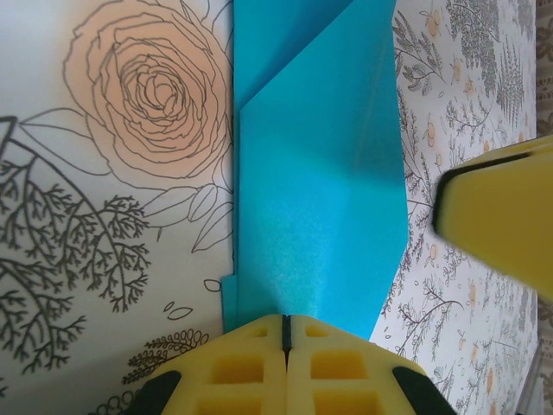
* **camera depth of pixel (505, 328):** 35.1cm.
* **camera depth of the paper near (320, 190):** 10.2cm.
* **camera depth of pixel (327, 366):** 7.1cm.
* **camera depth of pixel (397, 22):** 15.9cm.
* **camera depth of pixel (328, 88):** 10.4cm.
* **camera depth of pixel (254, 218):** 9.0cm.
